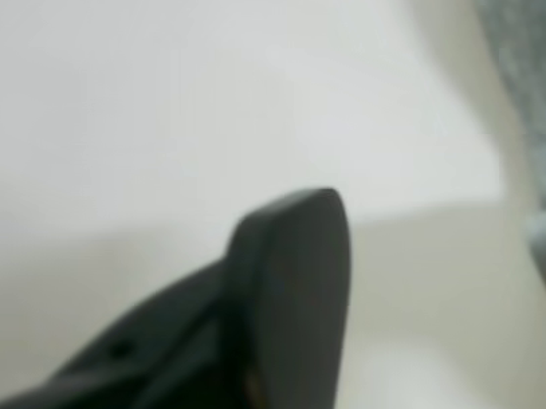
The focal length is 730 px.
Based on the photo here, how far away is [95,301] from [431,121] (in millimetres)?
141

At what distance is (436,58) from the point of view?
0.184 metres

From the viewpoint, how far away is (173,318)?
91mm

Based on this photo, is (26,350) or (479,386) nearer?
(479,386)

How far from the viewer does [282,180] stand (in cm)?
21.9

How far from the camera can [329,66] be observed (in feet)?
0.665

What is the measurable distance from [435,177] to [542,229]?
3.5 cm

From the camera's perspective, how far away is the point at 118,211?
0.851ft

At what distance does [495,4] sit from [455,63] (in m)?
0.018

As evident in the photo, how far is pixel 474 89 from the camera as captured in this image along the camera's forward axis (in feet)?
0.587

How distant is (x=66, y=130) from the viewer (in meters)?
0.265

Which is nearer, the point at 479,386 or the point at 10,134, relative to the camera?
the point at 479,386

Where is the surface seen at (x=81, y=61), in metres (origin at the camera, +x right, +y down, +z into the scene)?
(-0.053, -0.042, 0.254)

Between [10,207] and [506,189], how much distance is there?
7.08 inches

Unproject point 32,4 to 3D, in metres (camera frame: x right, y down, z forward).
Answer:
(-0.067, -0.059, 0.261)

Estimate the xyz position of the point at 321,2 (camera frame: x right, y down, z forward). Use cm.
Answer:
(1.4, -5.2, 20.0)

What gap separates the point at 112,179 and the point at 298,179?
6.9 centimetres

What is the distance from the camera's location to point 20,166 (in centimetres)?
28.1

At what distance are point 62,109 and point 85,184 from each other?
0.078ft

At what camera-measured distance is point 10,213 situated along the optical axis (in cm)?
29.0
